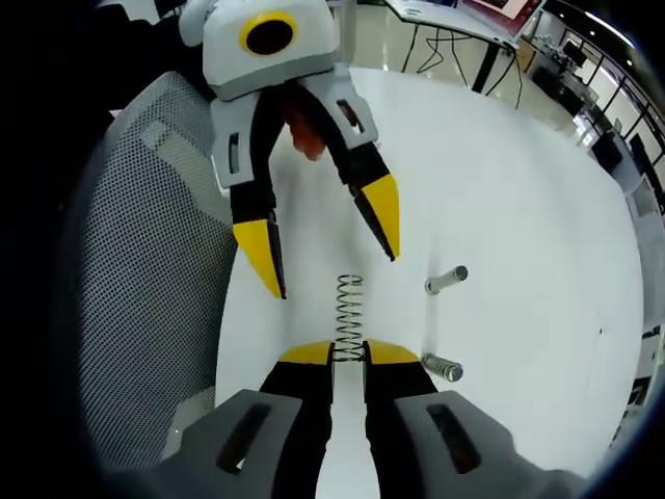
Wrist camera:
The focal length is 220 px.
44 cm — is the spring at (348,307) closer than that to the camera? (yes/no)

yes

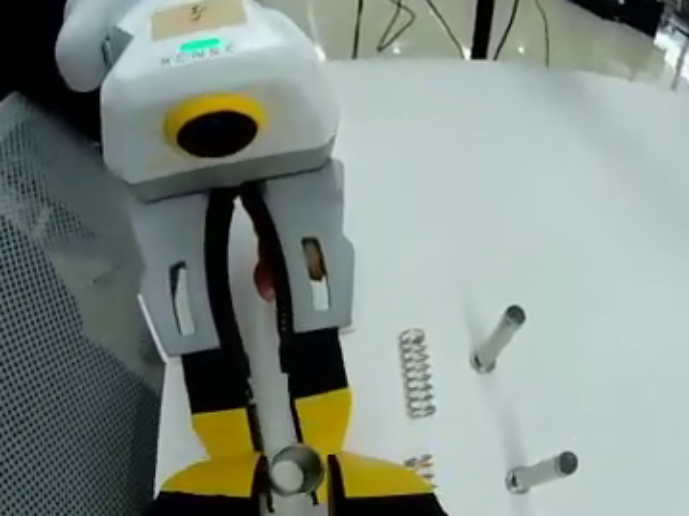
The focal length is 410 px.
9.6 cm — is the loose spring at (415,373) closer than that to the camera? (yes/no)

no

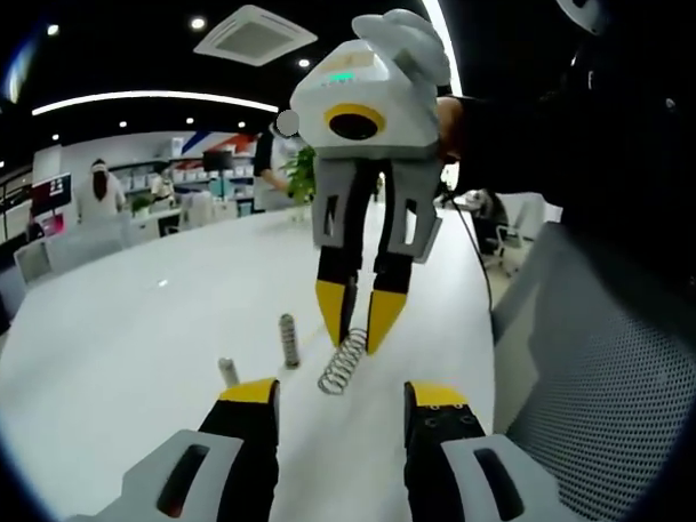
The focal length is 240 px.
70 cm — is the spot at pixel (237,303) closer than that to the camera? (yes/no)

yes

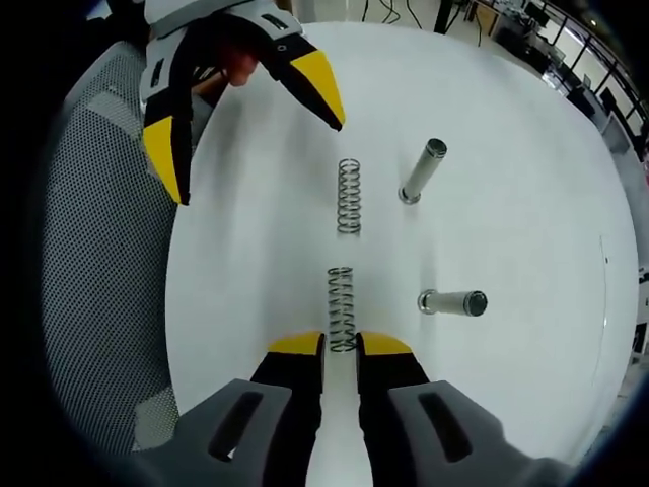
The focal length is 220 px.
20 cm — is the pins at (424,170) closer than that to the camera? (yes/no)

yes

